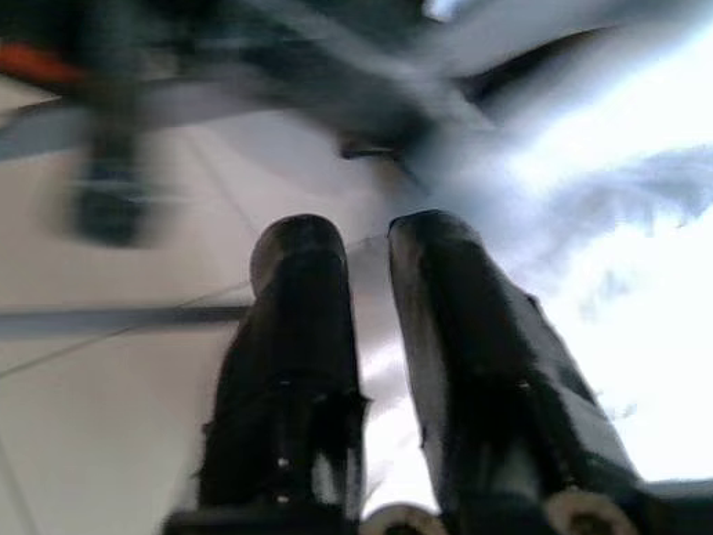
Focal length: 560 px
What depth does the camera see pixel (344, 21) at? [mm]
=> It's roughly 95 millimetres from the lens.
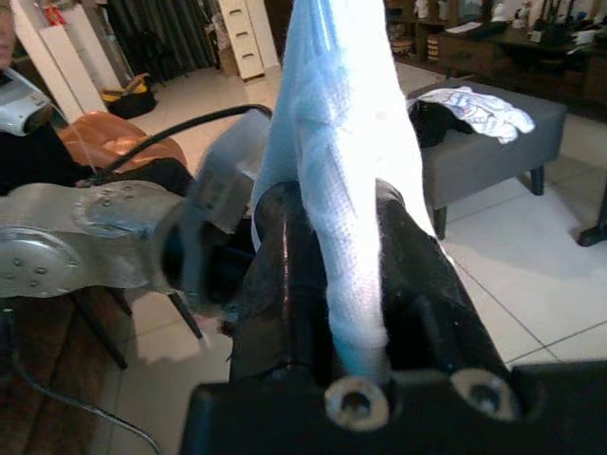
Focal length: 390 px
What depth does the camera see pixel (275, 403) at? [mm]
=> It's roughly 58 millimetres from the lens.
